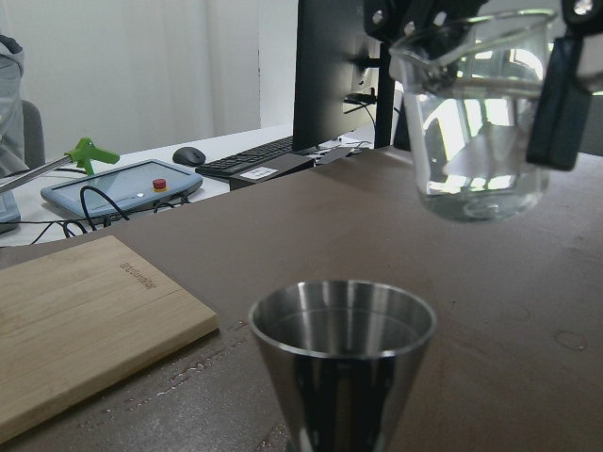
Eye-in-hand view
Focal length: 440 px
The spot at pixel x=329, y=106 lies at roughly 95.7 cm from the camera.
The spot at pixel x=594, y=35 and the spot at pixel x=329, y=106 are 82.7 cm apart.
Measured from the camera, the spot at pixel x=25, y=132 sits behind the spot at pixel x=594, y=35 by 127.3 cm.
